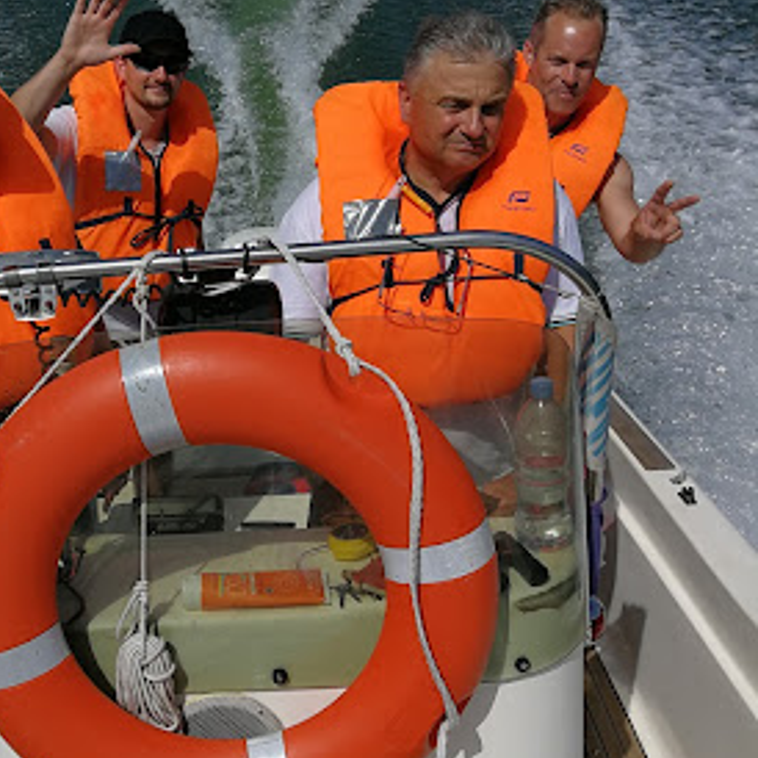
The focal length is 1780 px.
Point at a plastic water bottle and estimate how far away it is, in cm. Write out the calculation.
Position in the image: (543, 471)
Edges: (538, 377), (543, 551)
Size in pixels = sqrt((543 - 538)^2 + (551 - 377)^2) = 174 px
True size ≈ 25.6 cm
Depth = focal length * true size / size in pixels = 1780 * 25.6 / 174 = 261.9 cm
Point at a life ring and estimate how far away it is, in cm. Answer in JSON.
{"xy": [206, 416], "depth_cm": 244.8}
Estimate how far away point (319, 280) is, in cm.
326.8
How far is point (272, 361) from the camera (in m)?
2.446
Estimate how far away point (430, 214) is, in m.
3.199
